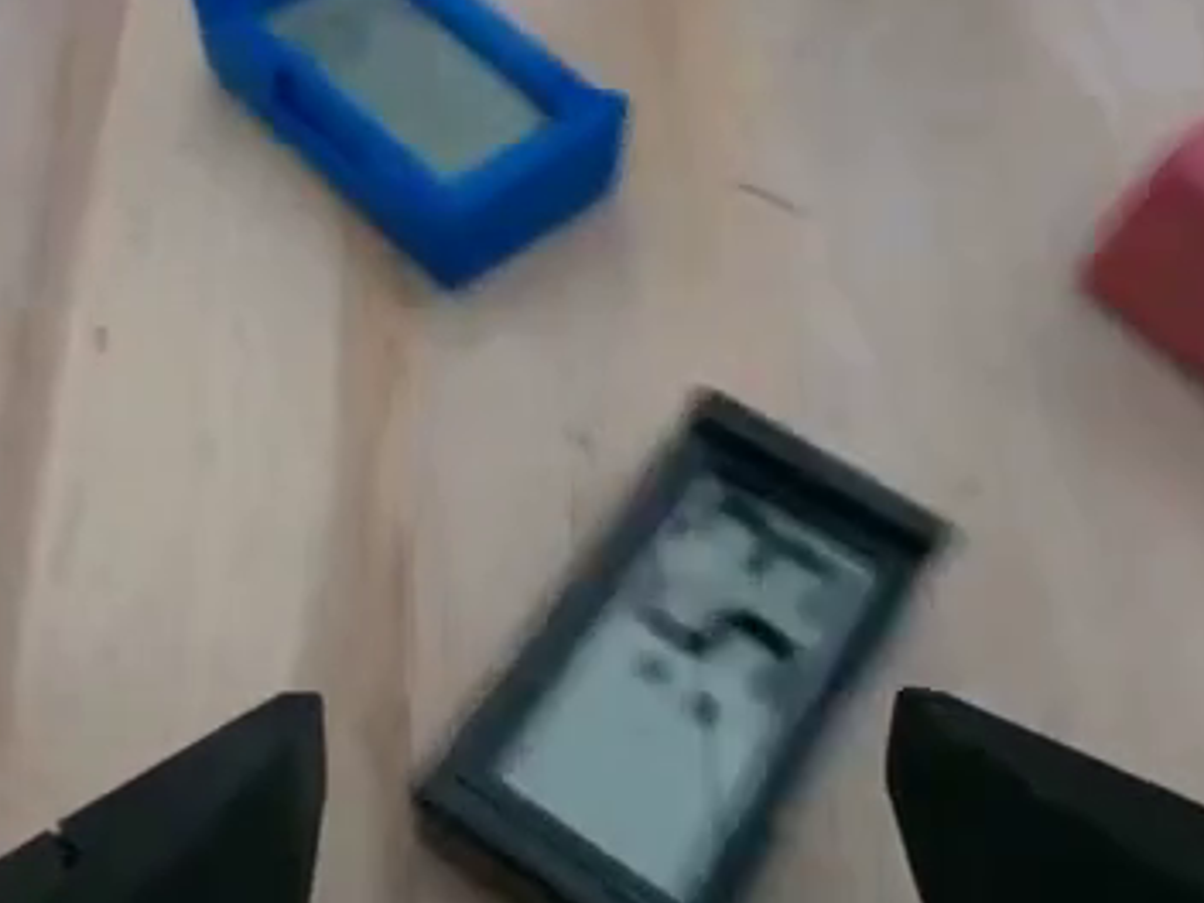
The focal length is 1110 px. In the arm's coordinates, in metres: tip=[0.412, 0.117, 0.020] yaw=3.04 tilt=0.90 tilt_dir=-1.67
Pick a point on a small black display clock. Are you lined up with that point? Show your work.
Small black display clock: at (610, 784)
Spot straight below the gripper: (597, 763)
Offset right in the image: about 0.001 m
Offset up in the image: about -0.002 m
Image right, in the arm's axes = (cos(yaw), sin(yaw)) = (cos(3.04), sin(3.04)) = (-0.995, 0.101)
Image up, in the arm's axes = (-sin(yaw), cos(yaw)) = (-0.101, -0.995)
Move = offset right * image right + offset up * image up = 0.001 * (-0.995, 0.101) + (-0.002) * (-0.101, -0.995) = (-0.001, 0.002) m
Target = tip + move = (0.412, 0.117) + (-0.001, 0.002) = (0.411, 0.119) m
Distance to move = sqrt((-0.001)^2 + 0.002^2) = 0.002 m
Lined up (within 0.02 m)? 0.002 < 0.02, so yes
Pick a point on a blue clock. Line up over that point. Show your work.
Blue clock: at (429, 107)
Spot straight below the gripper: (597, 763)
Offset right in the image: about -0.020 m
Offset up in the image: about 0.095 m
Image right, in the arm's axes = (cos(yaw), sin(yaw)) = (cos(3.04), sin(3.04)) = (-0.995, 0.101)
Image up, in the arm's axes = (-sin(yaw), cos(yaw)) = (-0.101, -0.995)
Move = offset right * image right + offset up * image up = -0.020 * (-0.995, 0.101) + 0.095 * (-0.101, -0.995) = (0.010, -0.097) m
Target = tip + move = (0.412, 0.117) + (0.010, -0.097) = (0.422, 0.020) m
Distance to move = sqrt(0.010^2 + (-0.097)^2) = 0.098 m
Lined up before moving (within 0.02 m)? 0.098 >= 0.02, so no
